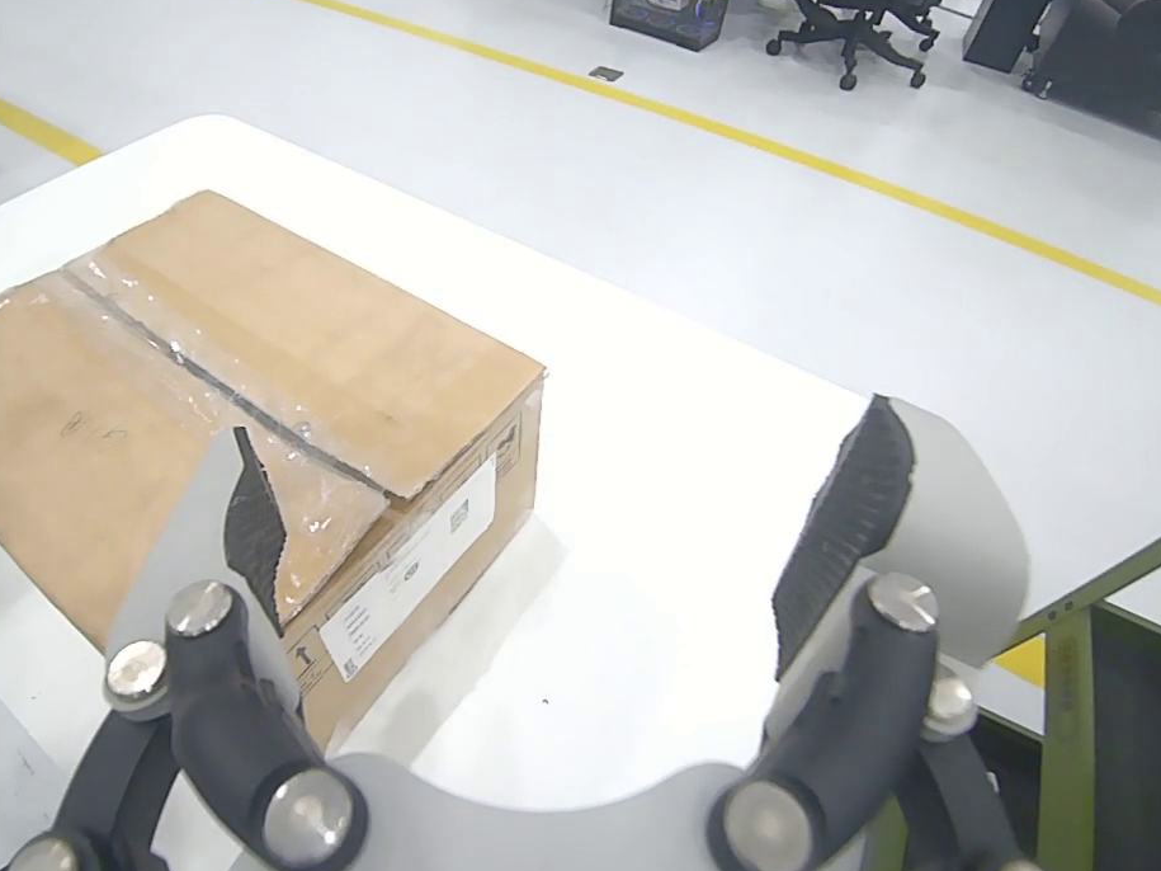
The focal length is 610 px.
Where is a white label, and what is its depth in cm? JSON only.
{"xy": [391, 596], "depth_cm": 32.1}
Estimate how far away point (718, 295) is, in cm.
161.9
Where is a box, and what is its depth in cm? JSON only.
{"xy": [70, 409], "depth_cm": 31.9}
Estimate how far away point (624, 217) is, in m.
1.817
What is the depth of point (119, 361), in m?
0.343
